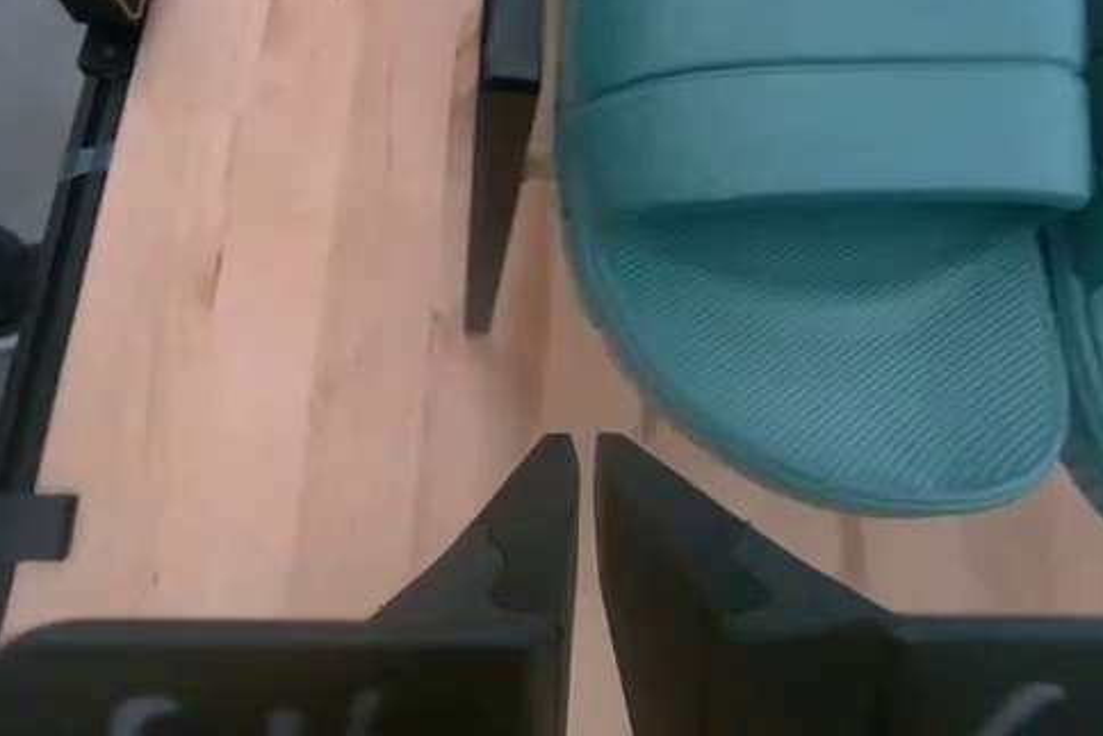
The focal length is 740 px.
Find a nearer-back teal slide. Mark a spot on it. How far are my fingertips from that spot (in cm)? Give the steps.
Where the fingertips would meet: at (595, 456), depth ≈ 10.9 cm
Nearer-back teal slide: at (826, 151), depth ≈ 12.6 cm
Ahead = object depth - fingertip depth = 12.6 - 10.9 = 1.7 cm
Right of the fingertips ≈ 4.1 cm
Down from the fingertips ≈ -4.9 cm
Straight-line distance = √(ahead² + right² + down²) = √(1.7² + 4.1² + (-4.9)²) = 6.6 cm
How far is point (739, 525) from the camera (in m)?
0.07
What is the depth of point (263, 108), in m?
0.34
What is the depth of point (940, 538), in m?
0.31
